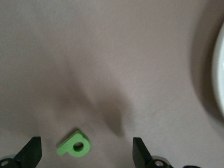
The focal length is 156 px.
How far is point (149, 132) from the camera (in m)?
0.170
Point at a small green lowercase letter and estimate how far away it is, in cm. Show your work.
Pixel: (73, 143)
Opposite edges: (66, 138), (81, 156)
Apparent size = sqrt((81 - 66)^2 + (156 - 138)^2) = 23 px
Real size: about 2.5 cm
Distance from the camera = focal length * real size / apparent size = 156 * 2.5 / 23 = 17.0 cm
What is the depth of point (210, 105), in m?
0.168
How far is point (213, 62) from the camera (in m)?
0.145
